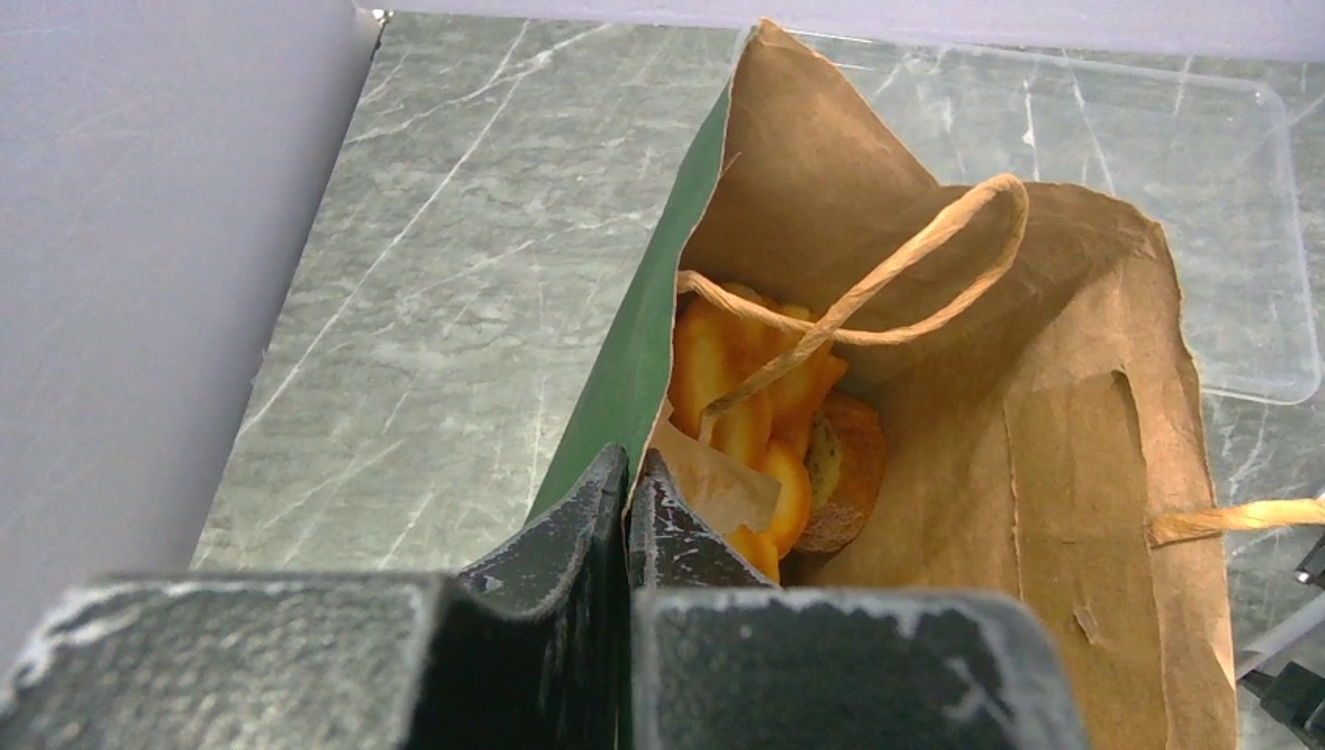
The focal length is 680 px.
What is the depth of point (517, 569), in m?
0.083
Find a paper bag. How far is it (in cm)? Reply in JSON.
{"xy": [1036, 402], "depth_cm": 20.0}
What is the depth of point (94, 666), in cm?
3.2
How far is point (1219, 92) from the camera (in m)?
0.491
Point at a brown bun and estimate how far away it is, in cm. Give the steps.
Position in the image: (844, 460)
Edge pixels: (829, 552), (855, 398)
Size in pixels = sqrt((855 - 829)^2 + (552 - 398)^2) = 156 px
Physical size ≈ 6.1 cm
Distance = focal length * physical size / size in pixels = 680 * 6.1 / 156 = 26.6 cm
